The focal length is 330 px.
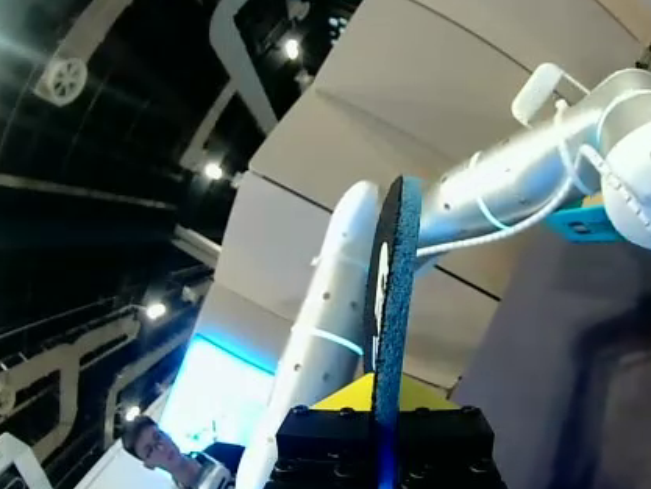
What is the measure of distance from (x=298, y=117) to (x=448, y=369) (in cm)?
185.2

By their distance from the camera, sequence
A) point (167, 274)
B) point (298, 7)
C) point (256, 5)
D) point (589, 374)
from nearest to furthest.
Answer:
point (589, 374) → point (256, 5) → point (298, 7) → point (167, 274)

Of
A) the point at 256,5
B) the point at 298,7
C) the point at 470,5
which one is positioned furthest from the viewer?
the point at 298,7

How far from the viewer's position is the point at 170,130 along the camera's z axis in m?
4.825

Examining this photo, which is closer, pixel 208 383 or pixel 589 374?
pixel 589 374

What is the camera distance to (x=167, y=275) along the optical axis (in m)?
6.338

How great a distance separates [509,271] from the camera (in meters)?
1.735

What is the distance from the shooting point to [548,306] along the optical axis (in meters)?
0.689

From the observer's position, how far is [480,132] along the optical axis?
1806 millimetres

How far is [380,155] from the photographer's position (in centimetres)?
182.3

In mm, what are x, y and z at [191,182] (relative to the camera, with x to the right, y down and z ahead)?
(-2630, -1192, 5927)

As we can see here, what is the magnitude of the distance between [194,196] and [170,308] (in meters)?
2.382

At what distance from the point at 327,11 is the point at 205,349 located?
566.0cm

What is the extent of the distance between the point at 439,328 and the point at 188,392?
5.355 feet

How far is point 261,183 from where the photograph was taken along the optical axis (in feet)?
5.548

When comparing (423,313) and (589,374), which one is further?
(423,313)

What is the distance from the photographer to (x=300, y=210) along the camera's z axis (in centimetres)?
171.1

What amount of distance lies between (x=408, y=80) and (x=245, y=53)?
4.346 metres

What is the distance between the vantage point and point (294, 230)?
1768mm

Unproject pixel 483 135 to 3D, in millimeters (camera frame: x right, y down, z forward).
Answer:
(960, -701, 1808)

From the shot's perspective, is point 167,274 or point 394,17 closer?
point 394,17

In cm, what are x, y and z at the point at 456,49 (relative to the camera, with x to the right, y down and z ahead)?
(75.0, -122.6, 165.8)

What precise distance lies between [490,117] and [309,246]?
1.364 metres
